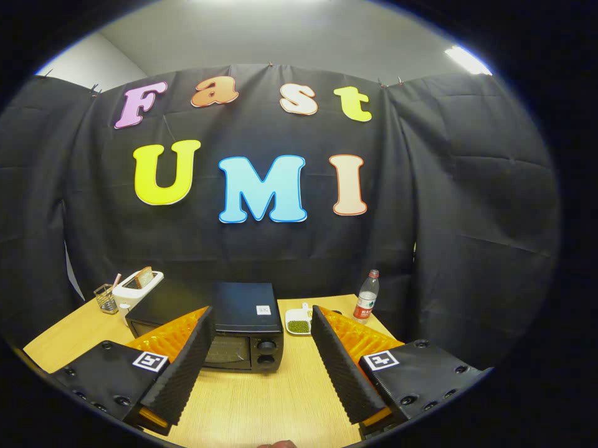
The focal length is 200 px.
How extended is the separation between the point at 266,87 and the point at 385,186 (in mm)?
804

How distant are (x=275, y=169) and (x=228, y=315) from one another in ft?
2.133

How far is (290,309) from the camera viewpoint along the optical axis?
0.662 meters

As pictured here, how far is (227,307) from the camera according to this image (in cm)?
38.0

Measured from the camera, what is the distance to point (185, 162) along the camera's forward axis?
2.284 ft

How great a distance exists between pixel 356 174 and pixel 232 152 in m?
0.561

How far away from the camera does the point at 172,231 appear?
2.298 ft

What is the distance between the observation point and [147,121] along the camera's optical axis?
0.618 meters

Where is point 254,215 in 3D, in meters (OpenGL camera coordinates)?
(-0.177, 0.039, -0.787)

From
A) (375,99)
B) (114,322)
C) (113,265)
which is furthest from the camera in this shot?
(375,99)

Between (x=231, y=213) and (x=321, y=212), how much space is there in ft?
1.239

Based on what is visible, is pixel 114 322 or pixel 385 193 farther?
pixel 385 193

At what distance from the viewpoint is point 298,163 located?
0.818 m

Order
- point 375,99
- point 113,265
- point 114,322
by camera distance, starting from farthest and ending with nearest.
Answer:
point 375,99
point 113,265
point 114,322

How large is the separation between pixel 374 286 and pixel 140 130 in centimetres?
120.8

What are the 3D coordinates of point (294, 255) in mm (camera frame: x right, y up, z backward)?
(-15, -153, -847)

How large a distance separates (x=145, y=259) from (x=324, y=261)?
31.64 inches

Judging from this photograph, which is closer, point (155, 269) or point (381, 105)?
point (155, 269)

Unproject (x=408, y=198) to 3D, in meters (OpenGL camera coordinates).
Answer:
(0.556, 0.148, -0.893)

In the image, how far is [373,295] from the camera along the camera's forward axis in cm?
56.3

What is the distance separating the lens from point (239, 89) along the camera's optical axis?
2.385ft

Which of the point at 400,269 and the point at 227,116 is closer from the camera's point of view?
the point at 227,116

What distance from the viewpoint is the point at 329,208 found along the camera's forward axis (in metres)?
0.868
